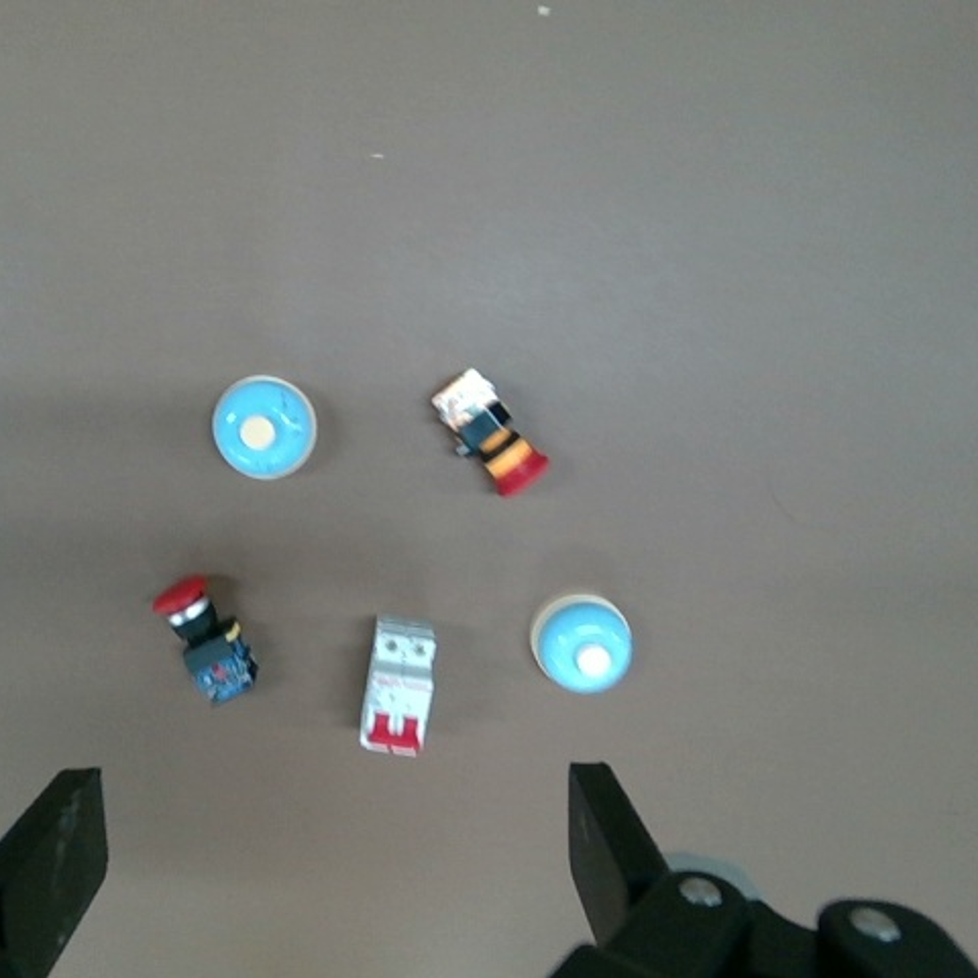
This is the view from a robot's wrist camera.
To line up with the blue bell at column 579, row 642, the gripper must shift right.
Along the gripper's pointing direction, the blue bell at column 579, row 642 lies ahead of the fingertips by 13 in.
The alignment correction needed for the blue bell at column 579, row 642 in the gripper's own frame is 5 in right and 3 in down.
